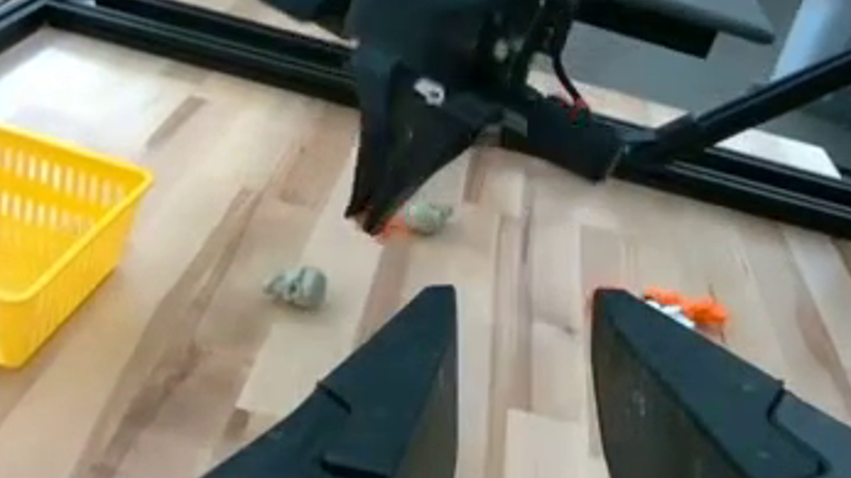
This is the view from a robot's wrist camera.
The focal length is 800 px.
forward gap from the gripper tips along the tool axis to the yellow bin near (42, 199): 30 centimetres
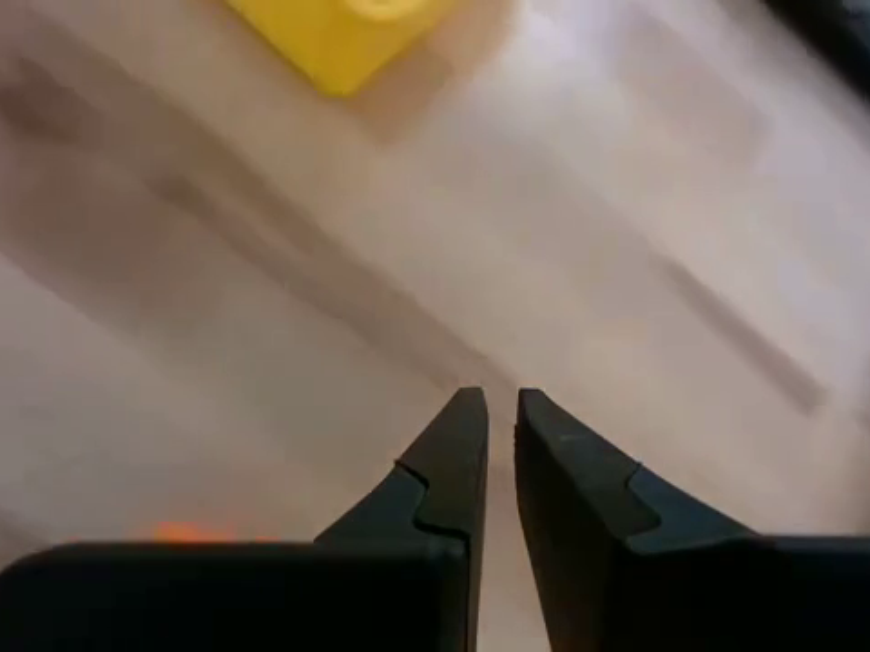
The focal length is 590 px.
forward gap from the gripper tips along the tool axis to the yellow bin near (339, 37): 6 centimetres
